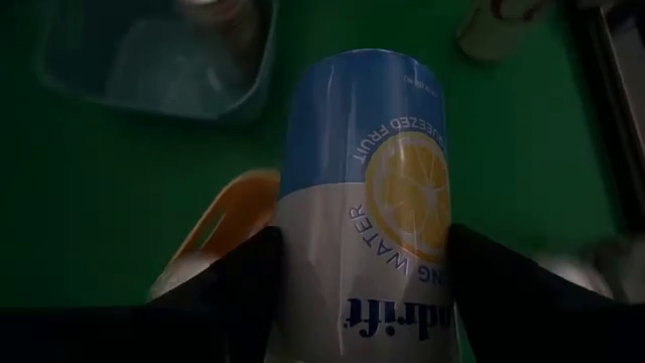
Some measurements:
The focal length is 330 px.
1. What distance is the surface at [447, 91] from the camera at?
approximately 37.4 cm
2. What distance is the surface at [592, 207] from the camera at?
approximately 33.8 cm
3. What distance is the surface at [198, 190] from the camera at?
approximately 35.1 cm
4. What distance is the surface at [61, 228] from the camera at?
approximately 34.3 cm
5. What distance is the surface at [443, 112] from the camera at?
approximately 11.2 cm
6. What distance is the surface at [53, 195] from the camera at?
approximately 35.1 cm
